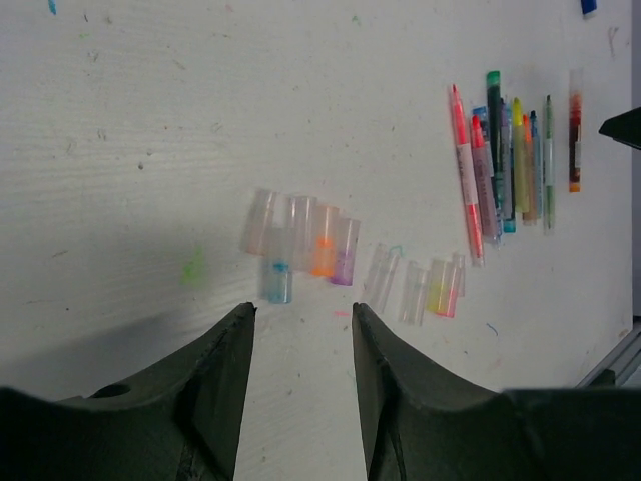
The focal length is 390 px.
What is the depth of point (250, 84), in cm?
19.4
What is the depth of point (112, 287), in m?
0.158
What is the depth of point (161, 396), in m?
0.066
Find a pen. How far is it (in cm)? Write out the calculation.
Pixel: (464, 149)
Edges: (454, 85), (479, 265)
Apparent span = sqrt((479 - 454)^2 + (265 - 85)^2) = 182 px
Physical span: about 14.7 cm
Distance = focal length * physical span / apparent span = 390 * 14.7 / 182 = 31.5 cm
